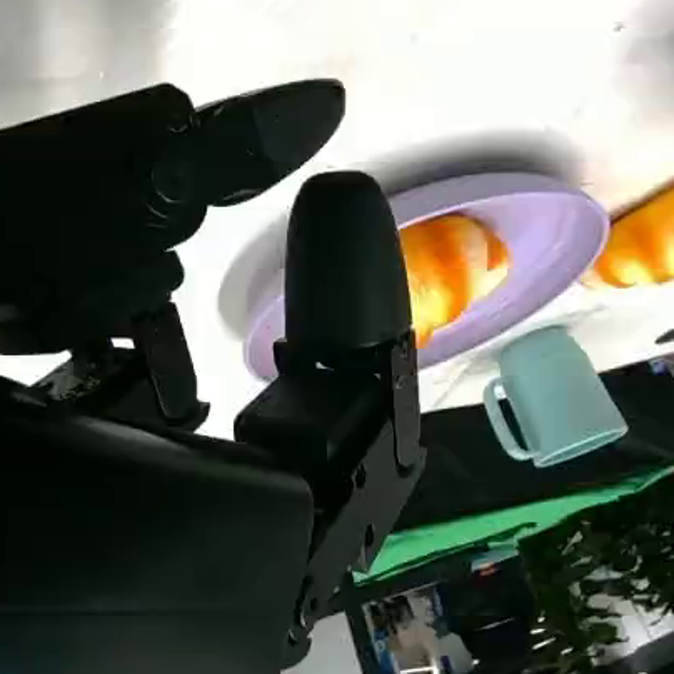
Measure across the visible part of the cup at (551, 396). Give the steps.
True size ≈ 9.3 cm
Endpoints: (492, 426), (596, 374)
Size in pixels = sqrt((596 - 492)^2 + (426 - 374)^2) = 116 px
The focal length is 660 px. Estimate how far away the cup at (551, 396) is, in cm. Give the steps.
Distance = focal length * true size / size in pixels = 660 * 9.3 / 116 = 52.9 cm
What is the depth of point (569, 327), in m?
0.55
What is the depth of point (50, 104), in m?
0.19
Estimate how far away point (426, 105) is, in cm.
24.0
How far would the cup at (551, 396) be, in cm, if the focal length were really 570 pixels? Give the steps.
Distance = focal length * true size / size in pixels = 570 * 9.3 / 116 = 45.7 cm
